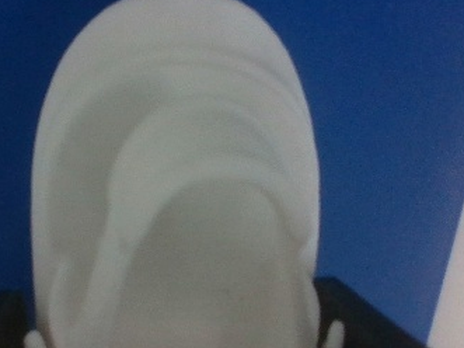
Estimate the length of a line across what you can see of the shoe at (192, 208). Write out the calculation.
True size ≈ 5.8 cm
Edges: (32, 207), (317, 209)
Apparent size = √((317 − 32)² + (209 − 207)²) = 285 px
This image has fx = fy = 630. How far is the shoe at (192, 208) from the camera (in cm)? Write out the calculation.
Distance from the camera = focal length × true size / apparent size = 630 × 5.8 / 285 = 12.8 cm
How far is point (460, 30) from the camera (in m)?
0.12
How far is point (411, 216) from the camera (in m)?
0.14
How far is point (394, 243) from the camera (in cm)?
13.9
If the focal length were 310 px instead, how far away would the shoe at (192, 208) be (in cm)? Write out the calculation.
Distance from the camera = focal length × true size / apparent size = 310 × 5.8 / 285 = 6.3 cm
